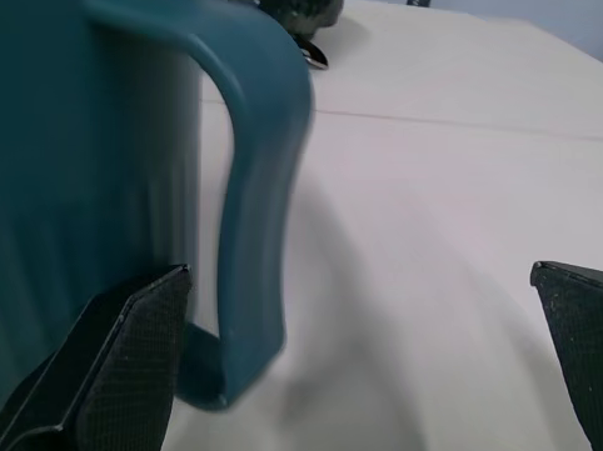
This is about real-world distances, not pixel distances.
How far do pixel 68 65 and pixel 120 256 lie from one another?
34 millimetres

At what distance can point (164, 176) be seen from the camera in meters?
0.087

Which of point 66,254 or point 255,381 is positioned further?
point 255,381

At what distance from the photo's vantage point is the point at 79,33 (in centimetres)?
6.5

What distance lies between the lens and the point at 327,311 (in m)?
0.151

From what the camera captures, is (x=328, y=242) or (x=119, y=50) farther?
(x=328, y=242)

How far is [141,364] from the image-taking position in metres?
0.071

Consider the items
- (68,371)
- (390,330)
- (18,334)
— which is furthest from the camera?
(390,330)

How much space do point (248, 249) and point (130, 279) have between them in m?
0.022

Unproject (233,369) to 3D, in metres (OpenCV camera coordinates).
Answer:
(-0.014, 0.029, 0.098)

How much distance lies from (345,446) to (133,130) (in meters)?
0.084

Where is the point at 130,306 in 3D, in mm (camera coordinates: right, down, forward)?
(-25, 12, 72)

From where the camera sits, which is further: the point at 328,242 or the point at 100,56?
the point at 328,242

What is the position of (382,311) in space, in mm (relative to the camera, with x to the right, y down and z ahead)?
(25, 27, 152)

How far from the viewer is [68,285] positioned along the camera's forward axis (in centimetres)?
8.5

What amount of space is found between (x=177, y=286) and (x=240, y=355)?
21 mm

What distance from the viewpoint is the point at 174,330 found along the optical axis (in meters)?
0.084

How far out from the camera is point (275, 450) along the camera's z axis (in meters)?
0.108

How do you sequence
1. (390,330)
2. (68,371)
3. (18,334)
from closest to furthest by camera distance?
(68,371), (18,334), (390,330)

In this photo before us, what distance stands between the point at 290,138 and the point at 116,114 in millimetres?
27

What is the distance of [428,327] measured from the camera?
148 millimetres

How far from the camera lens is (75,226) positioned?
0.078m

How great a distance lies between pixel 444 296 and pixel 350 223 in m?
0.047
